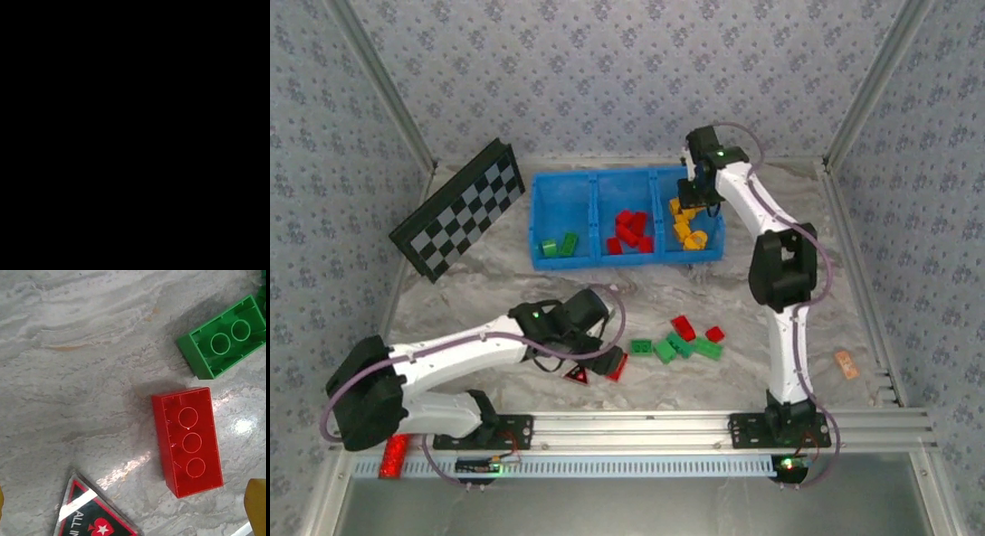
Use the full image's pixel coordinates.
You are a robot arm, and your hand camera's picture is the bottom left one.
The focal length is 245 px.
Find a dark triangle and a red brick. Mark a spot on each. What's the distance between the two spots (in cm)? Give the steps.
Dark triangle: at (94, 520), depth ≈ 15.8 cm
Red brick: at (189, 442), depth ≈ 15.5 cm
Difference in the image plane ≈ 8.0 cm
Depth difference = 15.8 - 15.5 = 0.3 cm
Total distance = √(difference in the image plane² + depth difference²) = √(8.0² + 0.3²) = 8.0 cm
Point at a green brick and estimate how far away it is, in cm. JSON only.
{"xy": [226, 345], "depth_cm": 14.9}
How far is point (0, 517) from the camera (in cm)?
9.3
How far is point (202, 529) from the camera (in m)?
0.180
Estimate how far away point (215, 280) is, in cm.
16.6
